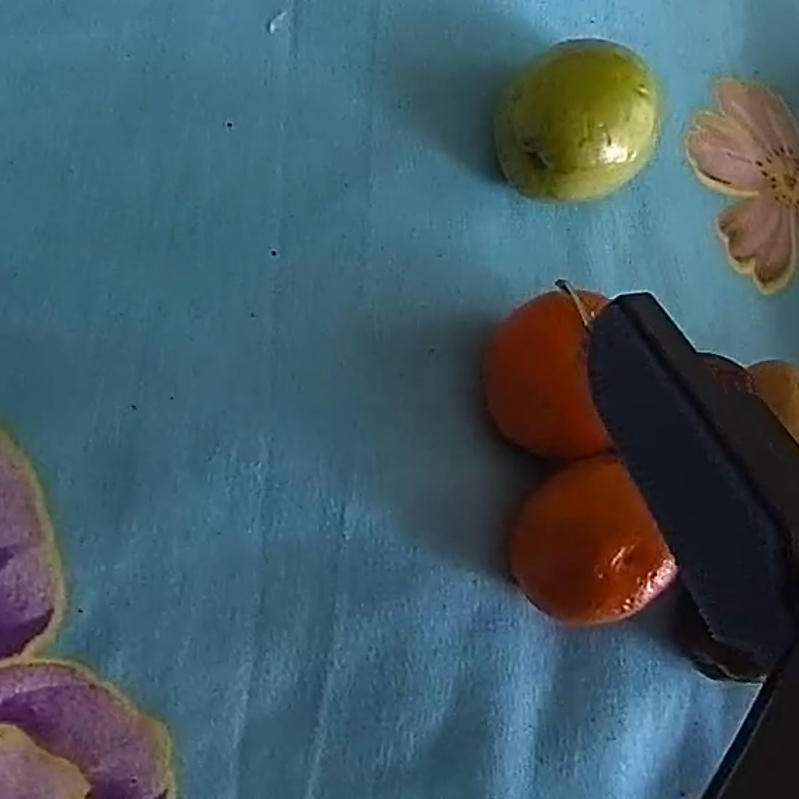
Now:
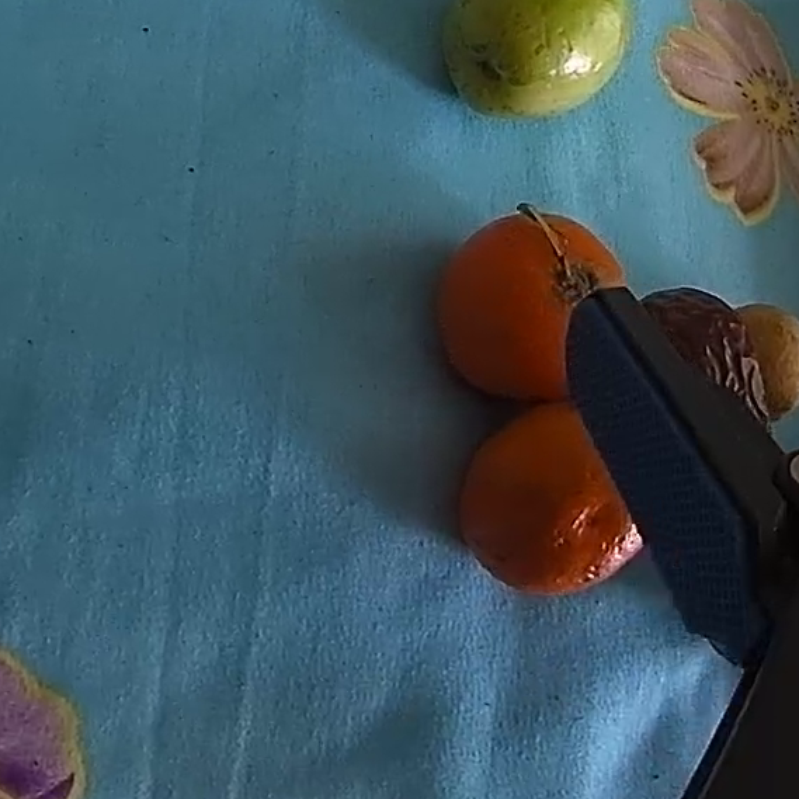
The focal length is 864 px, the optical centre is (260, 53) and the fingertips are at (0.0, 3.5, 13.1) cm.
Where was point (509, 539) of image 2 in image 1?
[553, 576]
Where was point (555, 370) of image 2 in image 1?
[591, 426]
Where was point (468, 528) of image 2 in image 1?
[517, 568]
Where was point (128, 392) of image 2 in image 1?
[221, 450]
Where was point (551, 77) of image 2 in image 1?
[591, 167]
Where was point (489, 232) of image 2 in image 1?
[531, 306]
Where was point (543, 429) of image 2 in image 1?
[583, 480]
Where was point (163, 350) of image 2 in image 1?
[251, 413]
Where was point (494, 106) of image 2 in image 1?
[540, 191]
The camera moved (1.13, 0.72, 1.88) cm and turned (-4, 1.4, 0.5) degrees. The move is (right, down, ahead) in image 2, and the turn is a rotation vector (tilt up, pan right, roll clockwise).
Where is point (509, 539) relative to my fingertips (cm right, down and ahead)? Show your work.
In image 1: (553, 576)
Lens distortion: too large to triangulate
Depth by eye: about 12.2 cm
Right of the camera: about 4.1 cm
Down from the camera: about 8.0 cm
From the fingertips = (right, down, depth) - fingertips = (4.1, 8.0, 12.2) - (0.0, 3.5, 13.1) = (4.1, 4.5, -0.9) cm
Between the fingers? no
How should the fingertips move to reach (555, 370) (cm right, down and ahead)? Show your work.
In image 1: (591, 426)
Lens distortion: too large to triangulate
Depth by eye: about 13.5 cm
Right of the camera: about 5.0 cm
Down from the camera: about 5.4 cm
From the fingertips = (right, down, depth) - fingertips = (5.0, 5.4, 13.5) - (0.0, 3.5, 13.1) = (5.0, 1.9, 0.4) cm
Between the fingers? no
